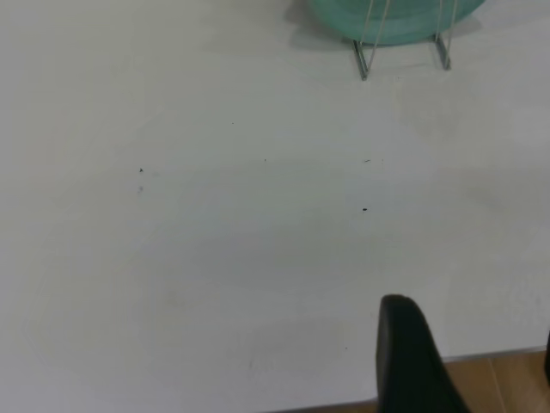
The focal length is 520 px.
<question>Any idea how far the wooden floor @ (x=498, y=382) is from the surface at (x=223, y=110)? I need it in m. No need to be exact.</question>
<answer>0.34</answer>
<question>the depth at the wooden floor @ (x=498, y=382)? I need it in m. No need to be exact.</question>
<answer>0.40</answer>
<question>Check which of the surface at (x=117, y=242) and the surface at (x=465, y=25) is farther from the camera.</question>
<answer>surface at (x=465, y=25)</answer>
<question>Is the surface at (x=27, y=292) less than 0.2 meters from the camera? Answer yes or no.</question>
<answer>no</answer>
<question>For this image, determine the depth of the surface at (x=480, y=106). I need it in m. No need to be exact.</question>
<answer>0.51</answer>
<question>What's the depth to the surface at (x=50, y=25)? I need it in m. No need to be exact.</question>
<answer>0.59</answer>
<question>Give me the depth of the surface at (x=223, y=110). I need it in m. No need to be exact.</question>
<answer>0.52</answer>
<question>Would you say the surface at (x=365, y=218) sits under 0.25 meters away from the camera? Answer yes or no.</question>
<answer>no</answer>
